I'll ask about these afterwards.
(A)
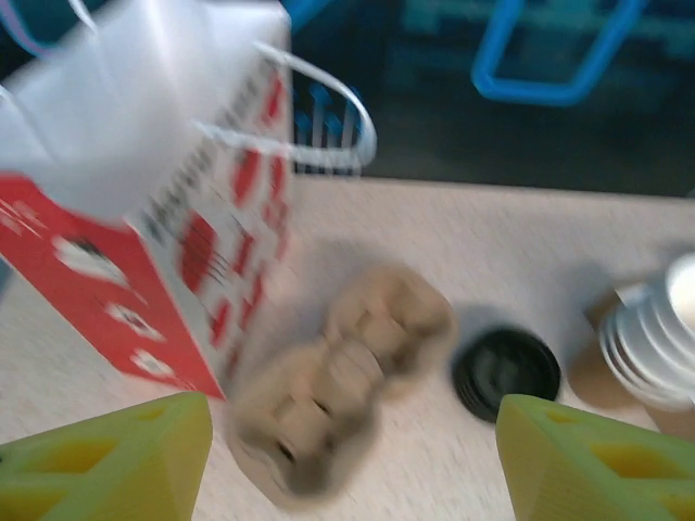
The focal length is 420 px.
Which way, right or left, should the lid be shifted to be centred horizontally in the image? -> left
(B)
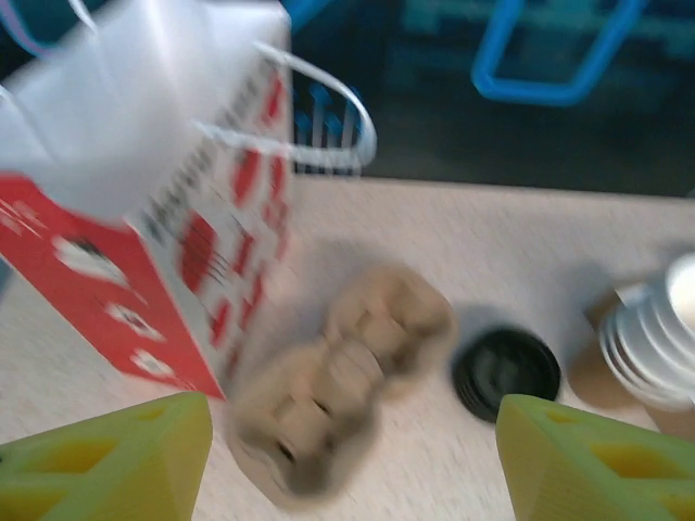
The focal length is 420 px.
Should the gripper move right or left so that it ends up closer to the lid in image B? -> right
